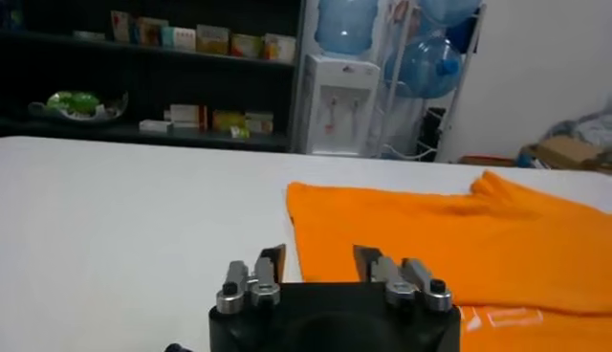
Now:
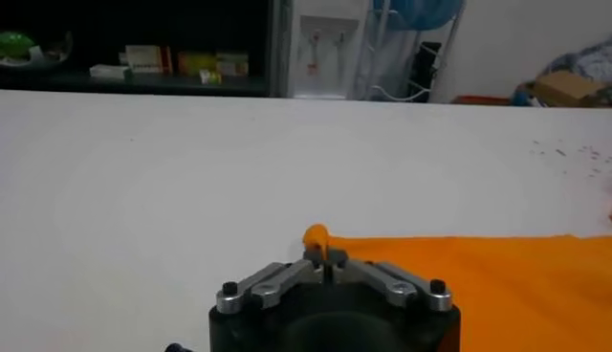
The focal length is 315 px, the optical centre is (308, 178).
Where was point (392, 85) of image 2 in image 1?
[401, 144]
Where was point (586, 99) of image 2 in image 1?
[587, 162]
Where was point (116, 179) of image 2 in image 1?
[195, 205]
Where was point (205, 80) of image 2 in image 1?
[235, 135]
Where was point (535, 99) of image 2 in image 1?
[537, 161]
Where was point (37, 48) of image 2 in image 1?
[102, 106]
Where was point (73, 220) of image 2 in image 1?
[173, 228]
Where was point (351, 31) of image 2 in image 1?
[364, 98]
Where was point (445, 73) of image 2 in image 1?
[450, 134]
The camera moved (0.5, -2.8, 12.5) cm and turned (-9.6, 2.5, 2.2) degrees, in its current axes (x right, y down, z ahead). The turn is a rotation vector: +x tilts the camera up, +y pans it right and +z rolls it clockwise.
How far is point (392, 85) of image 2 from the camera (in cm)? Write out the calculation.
Same point in image 1: (401, 144)
Lens distortion: small
Corrected for the turn = (401, 144) rotated by (9.6, -2.5, -2.2) degrees = (387, 86)
Shift in x = 387 − 392 = -5 px, too small to triangulate
Depth ≈ 181.3 cm
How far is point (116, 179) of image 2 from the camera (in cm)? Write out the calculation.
Same point in image 1: (195, 205)
Lens distortion: small
Corrected for the turn = (195, 205) rotated by (9.6, -2.5, -2.2) degrees = (180, 157)
Shift in x = 180 − 116 = 64 px
Pixels from centre = 180 − 308 = -128 px
Depth = (focal length × move right − pixels from centre × move ahead) / shift = (315 × 0.5 − (-128) × 12.5) / 64 = (157.5 − (-1600)) / 64 = 1757.5 / 64 = 27.5 cm
